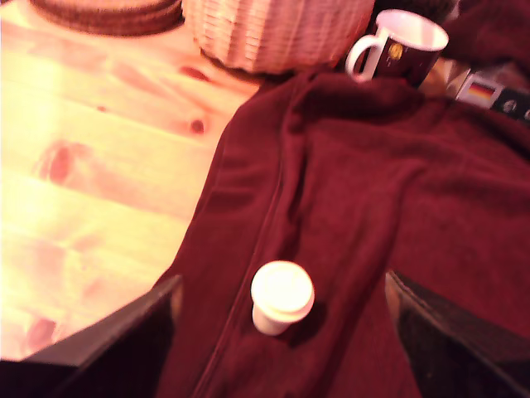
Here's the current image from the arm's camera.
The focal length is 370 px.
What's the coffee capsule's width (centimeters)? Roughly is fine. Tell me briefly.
It's about 4 cm across.
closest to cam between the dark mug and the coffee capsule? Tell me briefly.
The coffee capsule is closer to the camera.
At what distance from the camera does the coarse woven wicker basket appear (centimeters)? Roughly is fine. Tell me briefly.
The camera is 39 cm from the coarse woven wicker basket.
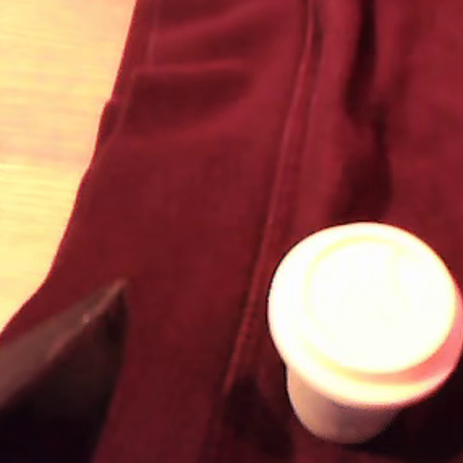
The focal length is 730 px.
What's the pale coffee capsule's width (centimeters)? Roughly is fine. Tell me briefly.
It's about 4 cm across.
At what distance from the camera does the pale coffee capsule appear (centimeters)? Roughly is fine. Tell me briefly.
The camera is 13 cm from the pale coffee capsule.
